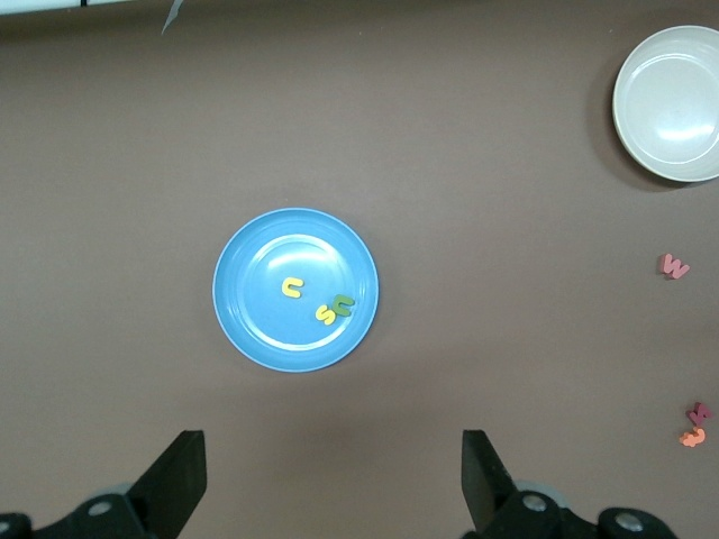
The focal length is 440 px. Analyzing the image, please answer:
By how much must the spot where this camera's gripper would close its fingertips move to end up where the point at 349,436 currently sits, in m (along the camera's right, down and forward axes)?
(-0.006, 0.142, 0.384)

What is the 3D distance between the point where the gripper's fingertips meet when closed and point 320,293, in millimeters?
382

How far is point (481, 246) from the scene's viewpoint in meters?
0.556

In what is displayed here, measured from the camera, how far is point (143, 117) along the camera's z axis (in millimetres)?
537

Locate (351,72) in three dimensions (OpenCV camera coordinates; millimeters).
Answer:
(-15, -256, 549)

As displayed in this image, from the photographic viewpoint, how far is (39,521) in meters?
0.531

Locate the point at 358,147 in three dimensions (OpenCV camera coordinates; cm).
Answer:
(-0.5, -16.0, 54.9)

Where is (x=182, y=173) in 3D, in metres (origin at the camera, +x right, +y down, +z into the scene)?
(-0.224, -0.126, 0.539)

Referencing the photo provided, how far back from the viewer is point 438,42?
55.4cm

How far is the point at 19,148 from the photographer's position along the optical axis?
53.0 centimetres

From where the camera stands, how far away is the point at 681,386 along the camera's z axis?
0.569m

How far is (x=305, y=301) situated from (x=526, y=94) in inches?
15.30

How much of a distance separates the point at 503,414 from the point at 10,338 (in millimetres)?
623

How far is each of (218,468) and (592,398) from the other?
488 millimetres

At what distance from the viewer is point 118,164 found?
535 mm

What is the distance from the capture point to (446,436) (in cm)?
55.4

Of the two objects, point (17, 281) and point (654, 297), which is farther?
point (654, 297)

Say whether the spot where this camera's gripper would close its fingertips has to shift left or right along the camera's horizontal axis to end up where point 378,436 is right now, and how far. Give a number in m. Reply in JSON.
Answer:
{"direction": "right", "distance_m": 0.029}

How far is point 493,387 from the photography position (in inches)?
21.93

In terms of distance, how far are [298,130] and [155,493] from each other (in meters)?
0.494

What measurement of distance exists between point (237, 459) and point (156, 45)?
1.731ft

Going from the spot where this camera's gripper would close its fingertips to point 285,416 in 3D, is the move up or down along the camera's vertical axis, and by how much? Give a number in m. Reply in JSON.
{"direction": "down", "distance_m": 0.115}

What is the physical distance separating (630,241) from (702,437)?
0.271 meters
